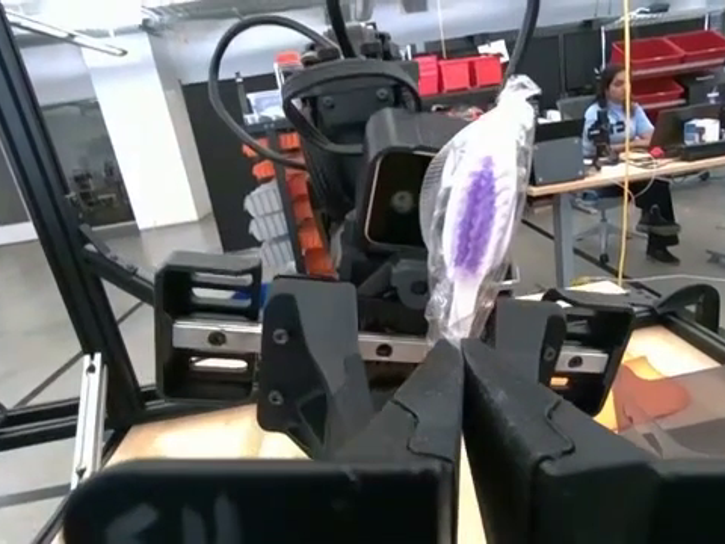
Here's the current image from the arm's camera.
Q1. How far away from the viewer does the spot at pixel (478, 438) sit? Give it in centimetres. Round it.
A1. 8

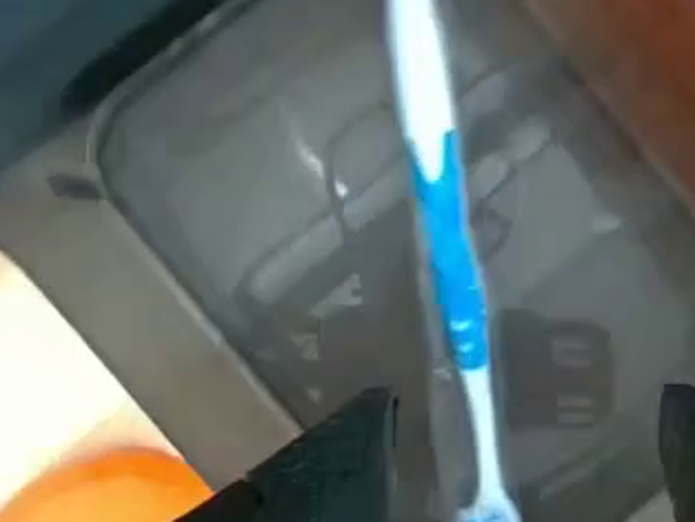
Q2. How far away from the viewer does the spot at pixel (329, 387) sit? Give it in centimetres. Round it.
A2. 20

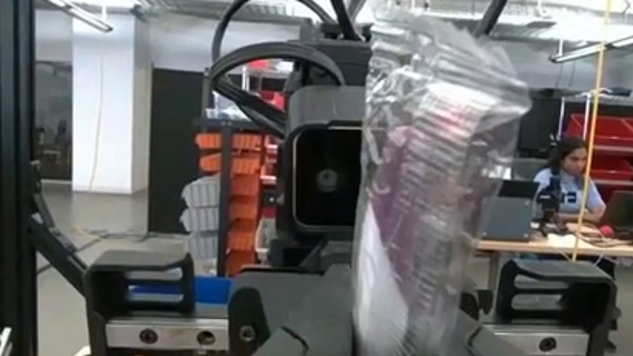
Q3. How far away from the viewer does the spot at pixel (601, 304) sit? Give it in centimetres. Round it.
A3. 17

